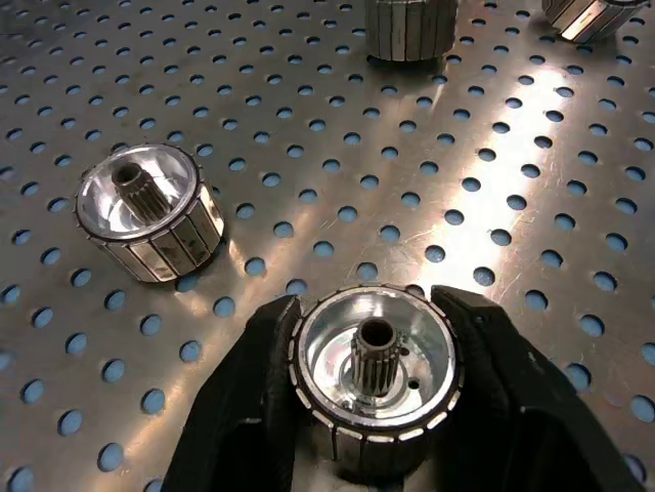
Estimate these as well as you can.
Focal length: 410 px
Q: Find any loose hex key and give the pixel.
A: can't see any loose hex key
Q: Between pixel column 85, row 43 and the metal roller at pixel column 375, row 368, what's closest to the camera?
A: the metal roller at pixel column 375, row 368
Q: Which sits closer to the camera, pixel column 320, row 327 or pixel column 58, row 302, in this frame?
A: pixel column 320, row 327
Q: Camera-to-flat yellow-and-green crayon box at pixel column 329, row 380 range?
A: flat yellow-and-green crayon box not found
